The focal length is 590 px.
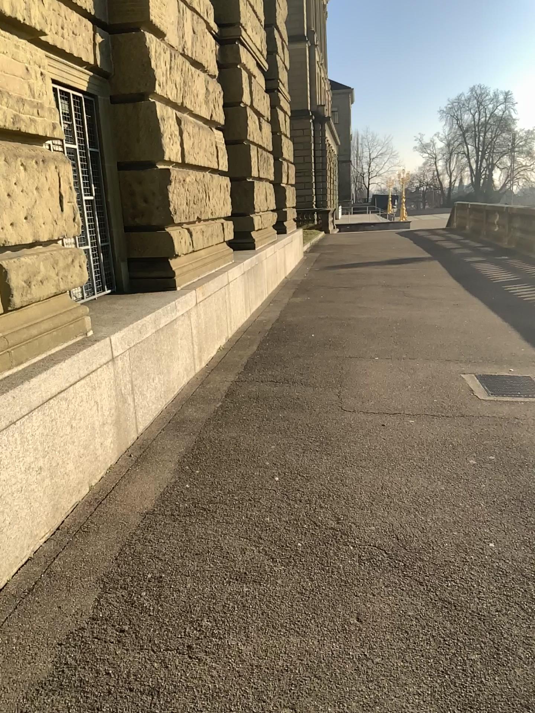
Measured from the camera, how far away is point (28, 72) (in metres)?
2.78

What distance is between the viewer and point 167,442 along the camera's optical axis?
12.0 feet

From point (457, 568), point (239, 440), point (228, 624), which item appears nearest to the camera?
point (228, 624)

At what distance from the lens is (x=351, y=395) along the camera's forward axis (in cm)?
441

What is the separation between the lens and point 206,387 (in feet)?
15.1

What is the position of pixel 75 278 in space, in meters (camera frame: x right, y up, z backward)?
(-1.02, 0.37, -3.14)

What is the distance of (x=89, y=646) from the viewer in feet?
6.61

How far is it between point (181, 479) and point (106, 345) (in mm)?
828

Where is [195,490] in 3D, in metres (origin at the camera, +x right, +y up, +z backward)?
(-0.37, -0.73, -3.07)

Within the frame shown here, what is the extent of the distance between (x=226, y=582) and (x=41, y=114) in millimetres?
2323

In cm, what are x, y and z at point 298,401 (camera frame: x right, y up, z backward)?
(23, -38, -432)

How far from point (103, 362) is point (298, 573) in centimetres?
153

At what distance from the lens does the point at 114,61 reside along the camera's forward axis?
15.3 ft

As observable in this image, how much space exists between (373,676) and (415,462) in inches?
62.4

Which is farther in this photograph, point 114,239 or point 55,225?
point 114,239

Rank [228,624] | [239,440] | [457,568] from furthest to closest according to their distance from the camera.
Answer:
[239,440] > [457,568] > [228,624]

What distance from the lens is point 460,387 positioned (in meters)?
4.52

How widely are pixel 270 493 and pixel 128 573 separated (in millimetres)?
880

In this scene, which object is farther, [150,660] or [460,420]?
[460,420]

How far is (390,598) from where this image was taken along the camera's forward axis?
87.7 inches

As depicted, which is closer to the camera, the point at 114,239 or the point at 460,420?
the point at 460,420

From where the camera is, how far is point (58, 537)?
263 centimetres

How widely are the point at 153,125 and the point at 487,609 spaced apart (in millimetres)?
4249
